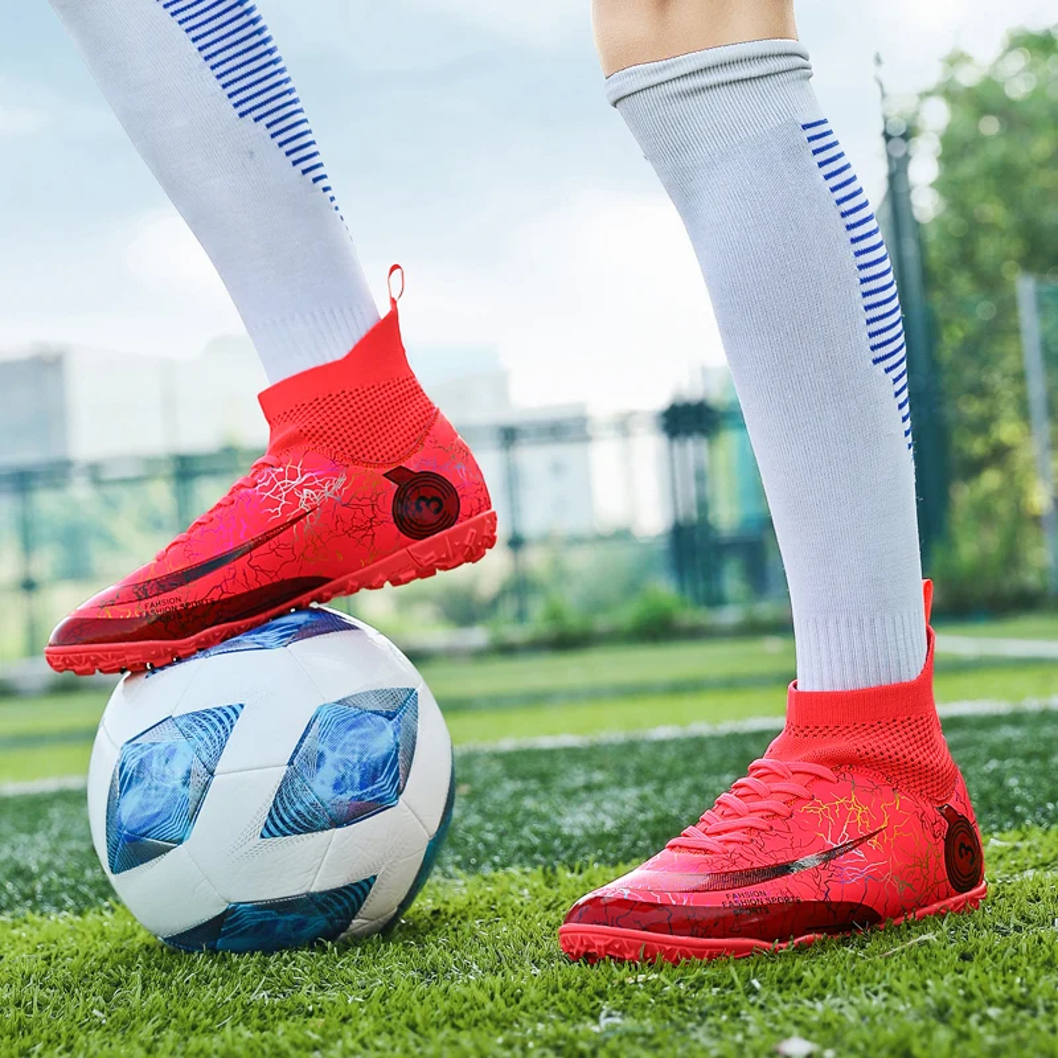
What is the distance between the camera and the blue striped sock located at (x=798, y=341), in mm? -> 1030 millimetres.
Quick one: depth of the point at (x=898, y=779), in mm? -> 1071 millimetres.
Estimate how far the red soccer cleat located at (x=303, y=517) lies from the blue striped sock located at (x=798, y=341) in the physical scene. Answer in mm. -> 333 millimetres.
